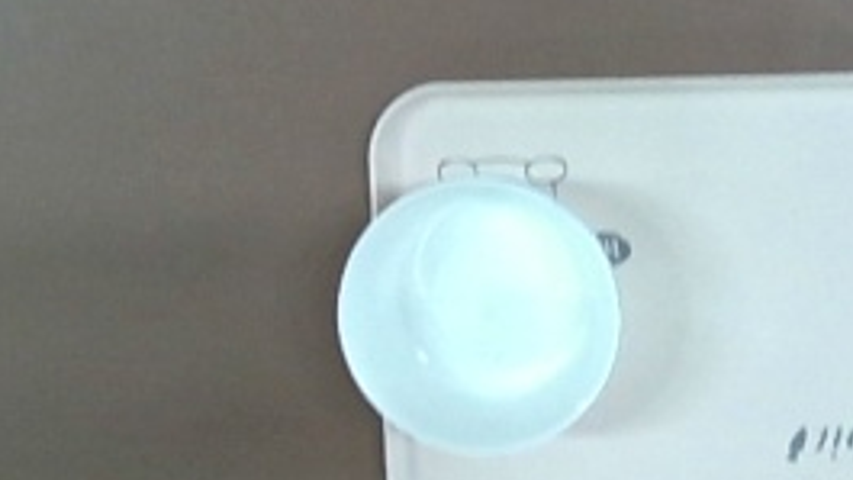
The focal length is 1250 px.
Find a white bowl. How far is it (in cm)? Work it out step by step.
Pixel: (478, 294)
Edges: (339, 315), (619, 315)
Span in the image = 619 - 339 = 280 px
Physical span ≈ 12.0 cm
Distance = focal length · physical span / span in the image = 1250 · 12.0 / 280 = 53.6 cm
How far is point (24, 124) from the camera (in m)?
0.574
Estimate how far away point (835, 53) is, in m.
0.560
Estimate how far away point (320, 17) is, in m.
0.564
